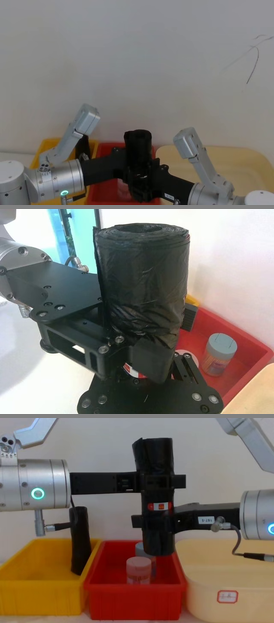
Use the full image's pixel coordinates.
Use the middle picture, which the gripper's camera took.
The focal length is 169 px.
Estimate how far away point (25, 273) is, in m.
0.134
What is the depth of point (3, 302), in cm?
54.6
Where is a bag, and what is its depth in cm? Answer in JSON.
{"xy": [146, 278], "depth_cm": 7.6}
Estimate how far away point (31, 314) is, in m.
0.088
